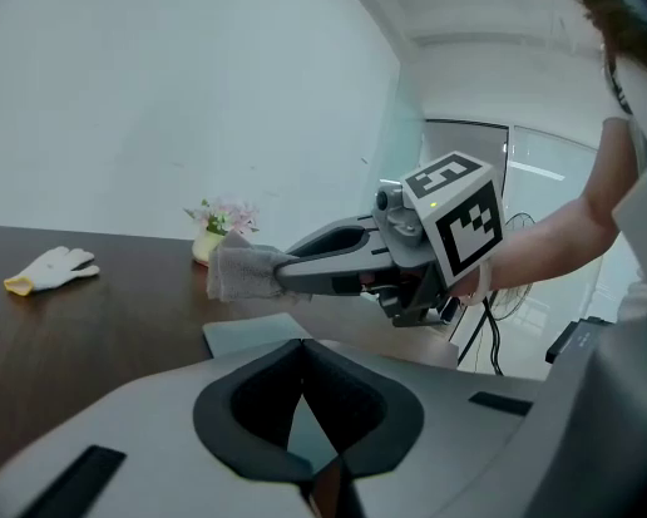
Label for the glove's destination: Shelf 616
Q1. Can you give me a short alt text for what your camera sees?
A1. A person's arm works a gripper with black-and-white markers, holding a grey cloth over a dark table.

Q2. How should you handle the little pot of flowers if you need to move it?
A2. Grip it gently by the pot and keep it upright, so the flowers aren't crushed or tipped over.

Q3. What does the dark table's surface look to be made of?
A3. It looks like dark brown wood or a wood-effect laminate.

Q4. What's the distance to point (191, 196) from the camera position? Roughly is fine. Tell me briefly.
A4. Roughly 21 inches from the viewpoint.

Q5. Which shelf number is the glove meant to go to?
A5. Shelf 616

